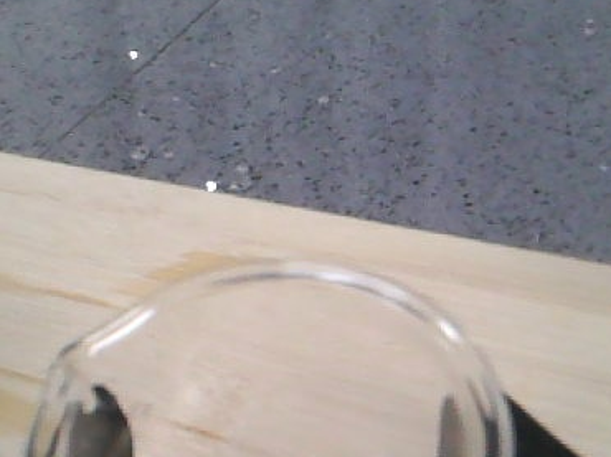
(1) Could you estimate how far the point at (540, 334) is from the camera (inches)? Digits only.
Solution: 6.7
(2) Estimate the real-world distance between the point at (540, 334) and the point at (279, 327). Give it in inches. Digits only.
Solution: 3.3
(3) Tell me how much more distant the point at (149, 292) is than the point at (215, 330). Give it in inches. Digits only.
Solution: 3.3
(4) Compare the depth of the point at (156, 175) and the point at (279, 327); which is closer to the camera?
Solution: point at (279, 327)
(5) Where along the depth axis is the point at (251, 169), counting from the camera (inches)? Digits only.
Solution: 10.2
(6) the point at (595, 253) further than 5 inches from cam
Return a boolean.
Solution: True
(7) What's the spatial distance between the point at (215, 330) and the point at (251, 169) (inches)? Digits only.
Solution: 6.2
(8) how far apart the point at (156, 175) and the point at (149, 292)
Give it in inches. Digits only.
Solution: 3.1
